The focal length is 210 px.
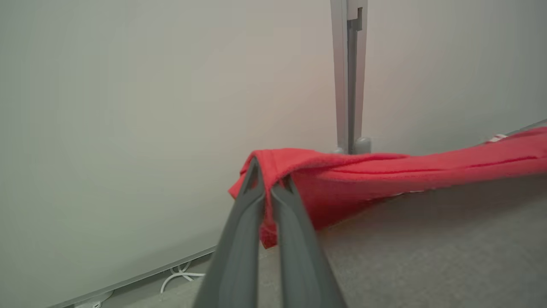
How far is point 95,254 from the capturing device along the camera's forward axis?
44.3 centimetres

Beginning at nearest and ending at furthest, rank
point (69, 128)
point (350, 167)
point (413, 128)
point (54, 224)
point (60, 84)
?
point (350, 167) → point (60, 84) → point (69, 128) → point (54, 224) → point (413, 128)

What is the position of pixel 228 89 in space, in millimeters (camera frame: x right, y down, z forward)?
(-73, -96, 341)

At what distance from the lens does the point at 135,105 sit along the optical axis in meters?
0.32

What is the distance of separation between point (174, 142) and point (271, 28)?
0.25 m

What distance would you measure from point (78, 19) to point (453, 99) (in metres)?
0.72

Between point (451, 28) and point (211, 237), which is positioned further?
point (211, 237)

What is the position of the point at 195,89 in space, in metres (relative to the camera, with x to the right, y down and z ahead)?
(-0.122, -0.092, 0.328)

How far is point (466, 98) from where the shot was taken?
0.50 meters

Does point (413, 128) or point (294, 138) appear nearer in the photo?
point (294, 138)

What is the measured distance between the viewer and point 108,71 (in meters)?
0.29

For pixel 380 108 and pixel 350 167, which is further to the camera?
pixel 380 108

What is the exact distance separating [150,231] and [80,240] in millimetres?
137

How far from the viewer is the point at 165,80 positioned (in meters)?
0.31

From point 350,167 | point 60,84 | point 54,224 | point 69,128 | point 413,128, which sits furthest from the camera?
point 413,128

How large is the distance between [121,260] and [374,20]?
72.2 cm

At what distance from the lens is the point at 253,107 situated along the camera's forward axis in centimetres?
36.8

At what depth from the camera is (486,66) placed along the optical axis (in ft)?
1.50

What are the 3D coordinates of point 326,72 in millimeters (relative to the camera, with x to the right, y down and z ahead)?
(95, -135, 370)

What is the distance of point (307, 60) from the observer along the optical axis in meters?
0.35

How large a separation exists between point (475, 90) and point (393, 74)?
26.6 cm

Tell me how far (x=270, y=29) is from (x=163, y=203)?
0.38 metres

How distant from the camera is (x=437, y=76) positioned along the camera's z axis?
441 mm
